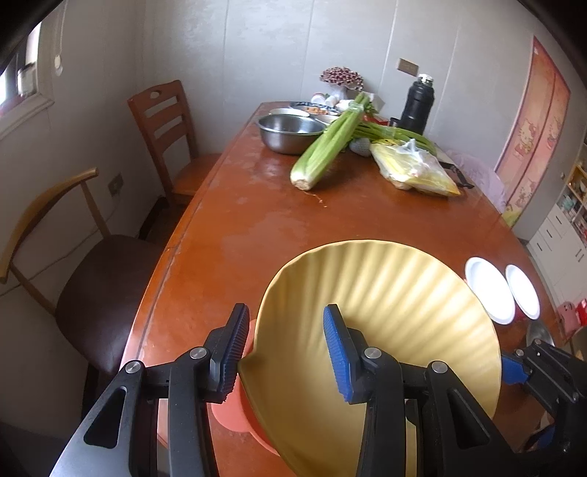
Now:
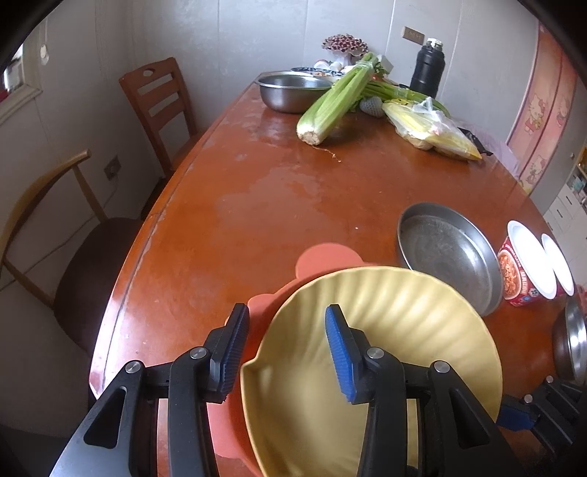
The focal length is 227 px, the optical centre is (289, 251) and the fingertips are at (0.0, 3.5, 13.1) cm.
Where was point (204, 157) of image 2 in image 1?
[210, 197]
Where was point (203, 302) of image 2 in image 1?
[214, 321]
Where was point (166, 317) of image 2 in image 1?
[186, 332]
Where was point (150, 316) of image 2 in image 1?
[173, 331]
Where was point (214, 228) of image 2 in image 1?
[220, 263]
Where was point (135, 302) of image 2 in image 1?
[159, 320]
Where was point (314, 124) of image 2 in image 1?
[305, 172]
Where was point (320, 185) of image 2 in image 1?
[306, 230]
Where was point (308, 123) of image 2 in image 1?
[300, 172]
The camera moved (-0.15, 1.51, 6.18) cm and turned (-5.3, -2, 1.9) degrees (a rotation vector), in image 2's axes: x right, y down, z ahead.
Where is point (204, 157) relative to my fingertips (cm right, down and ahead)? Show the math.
In image 1: (210, 197)
Lens distortion: too large to triangulate
Depth by eye: about 28.3 cm
Right of the camera: about -12.0 cm
Down from the camera: about -13.2 cm
Offset = (right, down, depth) - fingertips = (-12.0, -13.2, 28.3) - (0.0, 3.5, 13.1) = (-12.0, -16.7, 15.2) cm
Between the fingers? no
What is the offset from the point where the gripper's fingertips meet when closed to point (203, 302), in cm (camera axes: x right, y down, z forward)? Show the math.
In image 1: (214, 321)
Lens distortion: small
With the camera's turn undone = (214, 321) rotated by (5.3, 2, -1.9) degrees = (226, 300)
Shift in x = 226 - 203 = 23 px
Pixels from centre = 226 - 289 = -63 px
Depth = (focal length * move right - pixels from centre * move ahead) / shift = (227 * (-0.15) - (-63) * 6.18) / 23 = (-34.05 - (-389.34)) / 23 = 355.29 / 23 = 15.4 cm
Right of the camera: about -6.3 cm
Down from the camera: about 3.7 cm
Offset = (right, down, depth) - fingertips = (-6.3, 3.7, 15.4) - (0.0, 3.5, 13.1) = (-6.3, 0.2, 2.3) cm
Between the fingers? no
